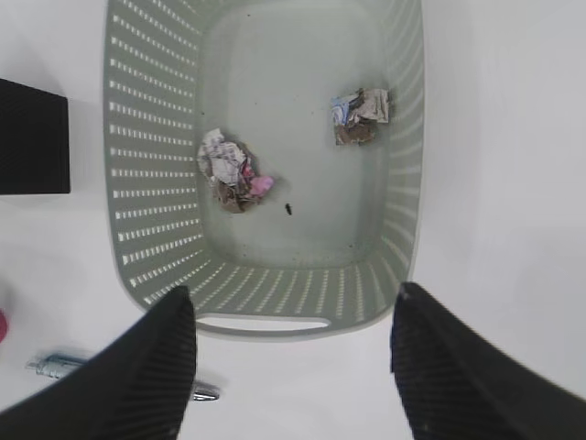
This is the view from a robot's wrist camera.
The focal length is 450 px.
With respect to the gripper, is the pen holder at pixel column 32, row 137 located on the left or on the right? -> Left.
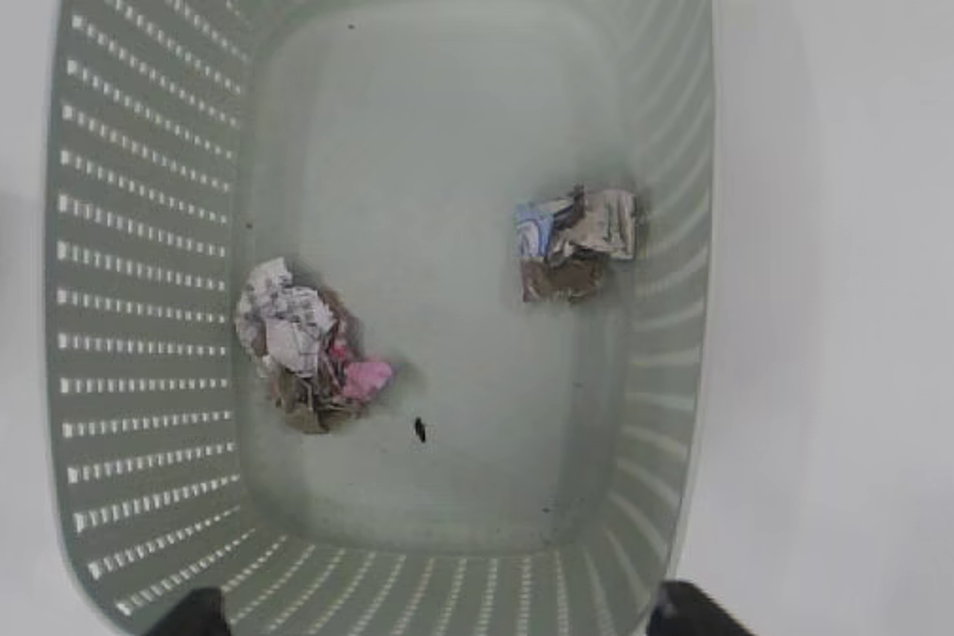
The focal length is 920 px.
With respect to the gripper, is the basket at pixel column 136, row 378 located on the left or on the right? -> Left.
